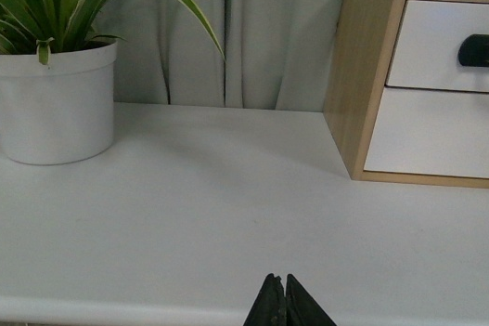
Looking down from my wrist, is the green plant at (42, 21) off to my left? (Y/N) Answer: Y
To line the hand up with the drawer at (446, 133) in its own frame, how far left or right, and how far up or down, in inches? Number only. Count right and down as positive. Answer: [8.7, 2.2]
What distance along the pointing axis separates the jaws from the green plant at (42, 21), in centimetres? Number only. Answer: 35.6
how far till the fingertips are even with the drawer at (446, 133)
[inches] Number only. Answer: 12.7
